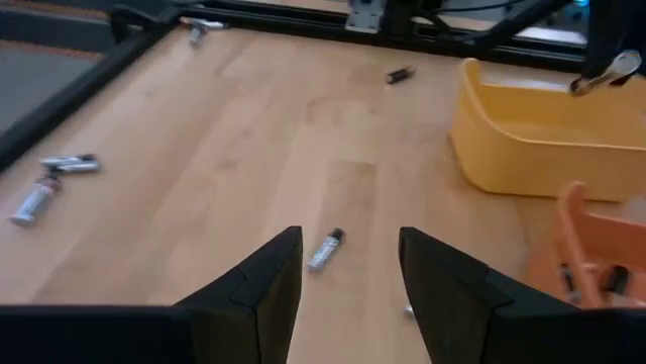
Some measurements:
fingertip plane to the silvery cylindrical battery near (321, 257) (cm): 13.0
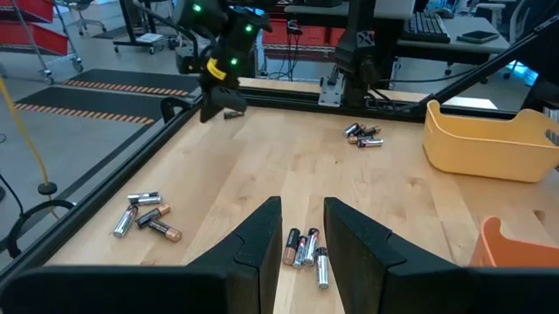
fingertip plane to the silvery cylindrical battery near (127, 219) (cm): 23.9
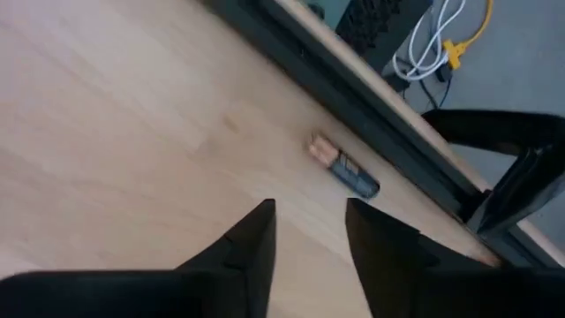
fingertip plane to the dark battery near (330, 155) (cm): 5.0
